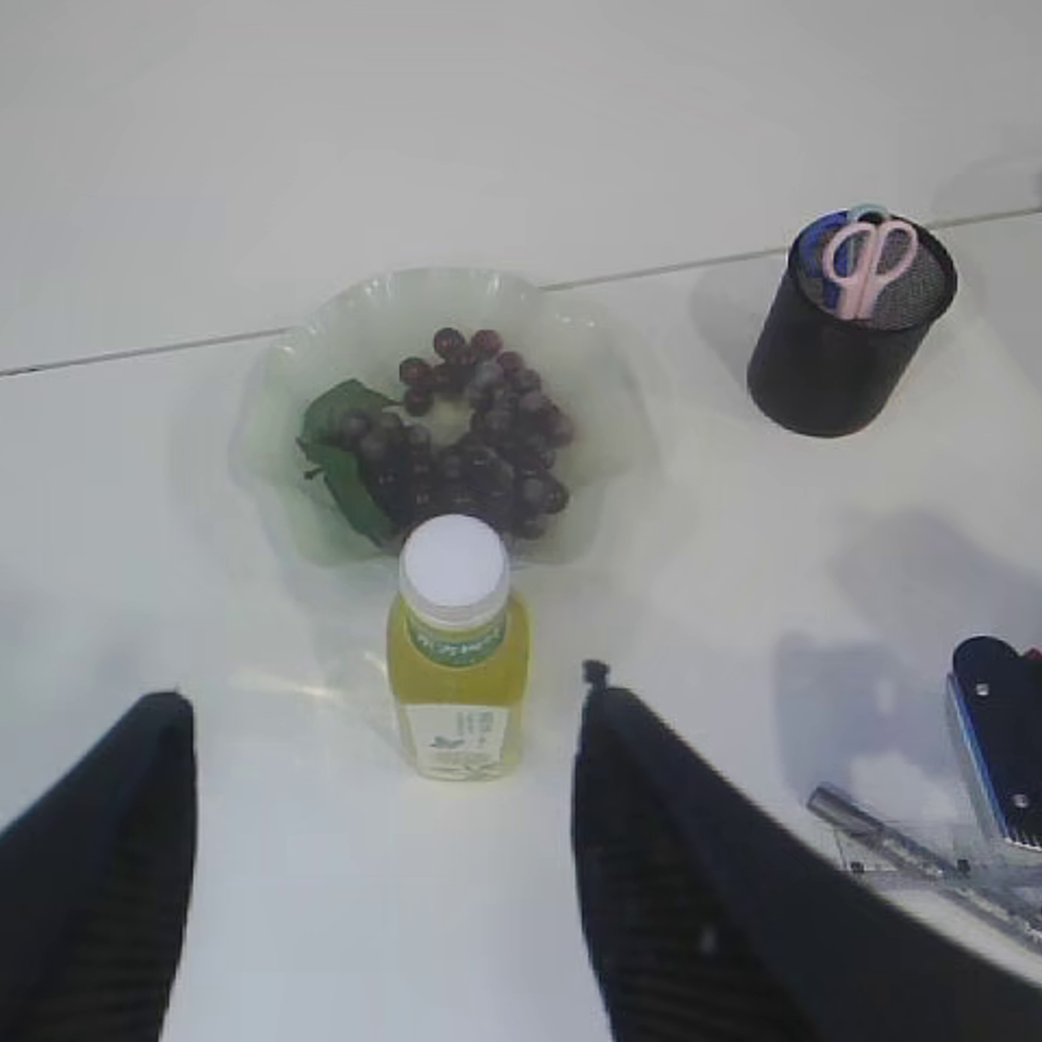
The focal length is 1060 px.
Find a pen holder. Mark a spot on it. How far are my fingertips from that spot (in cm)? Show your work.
Where the fingertips would meet: pixel (386, 766), depth ≈ 12.0 cm
Pen holder: pixel (847, 331), depth ≈ 55.0 cm
Forward = object depth - fingertip depth = 55.0 - 12.0 = 43.0 cm
Right of the fingertips ≈ 24.4 cm
Down from the fingertips ≈ -11.0 cm
Straight-line distance = √(forward² + right² + down²) = √(43.0² + 24.4² + (-11.0)²) = 50.6 cm
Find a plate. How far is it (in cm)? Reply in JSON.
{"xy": [281, 391], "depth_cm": 62.9}
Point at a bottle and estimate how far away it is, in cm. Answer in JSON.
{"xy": [456, 654], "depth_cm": 41.7}
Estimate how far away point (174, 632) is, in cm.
60.8
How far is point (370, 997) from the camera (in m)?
0.506
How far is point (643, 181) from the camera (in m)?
0.747
